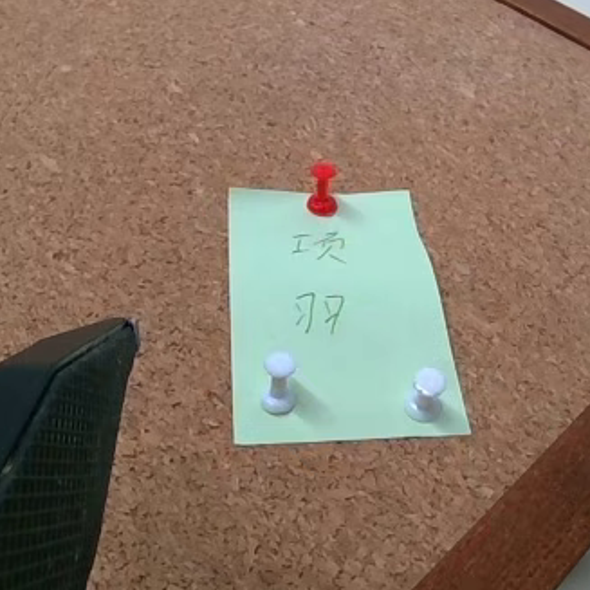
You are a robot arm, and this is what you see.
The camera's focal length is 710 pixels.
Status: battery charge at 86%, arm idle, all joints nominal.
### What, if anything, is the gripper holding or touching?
Nothing.

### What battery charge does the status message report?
The reported battery charge is 86%.

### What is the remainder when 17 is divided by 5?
The remainder is 2.

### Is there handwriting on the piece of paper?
Yes, there is.

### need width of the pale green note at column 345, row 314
About 0.050 m

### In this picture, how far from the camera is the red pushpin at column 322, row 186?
About 0.188 m

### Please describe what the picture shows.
A pale green note bearing two handwritten Chinese characters is fixed to a wood-framed cork board with one red and two white pushpins, while a dark gripper finger is visible at the left.

